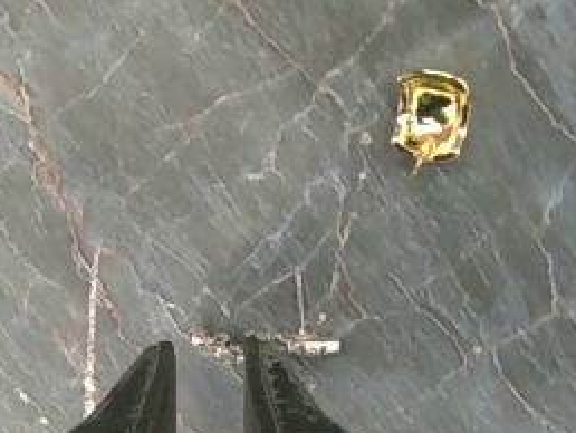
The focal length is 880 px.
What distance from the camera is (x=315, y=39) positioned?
122 millimetres

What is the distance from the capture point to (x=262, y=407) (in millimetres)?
115

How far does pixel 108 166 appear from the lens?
5.78 inches

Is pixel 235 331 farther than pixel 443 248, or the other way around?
pixel 235 331

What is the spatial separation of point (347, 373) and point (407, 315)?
0.02m

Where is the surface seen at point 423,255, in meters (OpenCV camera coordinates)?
(0.020, 0.006, 0.131)

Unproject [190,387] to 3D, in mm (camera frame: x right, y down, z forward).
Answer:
(-18, 32, 163)

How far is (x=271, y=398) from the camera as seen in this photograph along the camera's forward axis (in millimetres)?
118

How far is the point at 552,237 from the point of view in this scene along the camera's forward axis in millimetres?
122

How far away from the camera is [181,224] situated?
0.479 feet

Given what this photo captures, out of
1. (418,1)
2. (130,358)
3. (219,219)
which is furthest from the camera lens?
(130,358)

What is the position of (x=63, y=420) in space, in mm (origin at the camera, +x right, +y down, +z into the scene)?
(-48, 44, 183)

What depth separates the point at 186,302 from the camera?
153 millimetres

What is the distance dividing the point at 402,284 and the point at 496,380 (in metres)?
0.02

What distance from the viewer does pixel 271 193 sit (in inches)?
5.37

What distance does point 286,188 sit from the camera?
0.14m

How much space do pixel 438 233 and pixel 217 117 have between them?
0.04 m

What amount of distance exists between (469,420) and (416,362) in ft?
0.04

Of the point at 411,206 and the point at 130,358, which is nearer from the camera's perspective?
the point at 411,206

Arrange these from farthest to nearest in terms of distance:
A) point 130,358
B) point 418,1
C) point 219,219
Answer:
point 130,358 → point 219,219 → point 418,1

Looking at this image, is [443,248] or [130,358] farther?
[130,358]

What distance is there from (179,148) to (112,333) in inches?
1.76

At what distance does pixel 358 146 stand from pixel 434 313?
2.9cm
